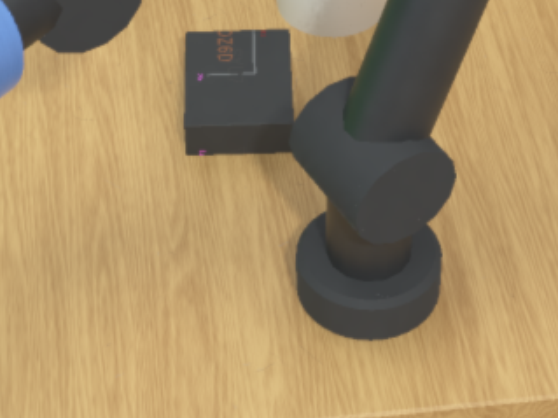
> What's the straight distance from point x=394, y=242 over to point x=51, y=41?
[A] 5.1 centimeters
[B] 22.0 centimeters
[C] 2.5 centimeters
[D] 10.6 centimeters
[B] 22.0 centimeters
> Please determine how far apart point x=460, y=410 and point x=406, y=193 are.
[A] 42.3 centimeters
[B] 13.2 centimeters
[C] 75.8 centimeters
[D] 23.7 centimeters
[B] 13.2 centimeters
> I want to know how far point x=394, y=242 is from the camera.
[A] 151.6 centimeters
[B] 100.5 centimeters
[B] 100.5 centimeters
> From where this photo was taken, how far away is point x=460, y=410?
[A] 145.5 centimeters
[B] 102.9 centimeters
[B] 102.9 centimeters
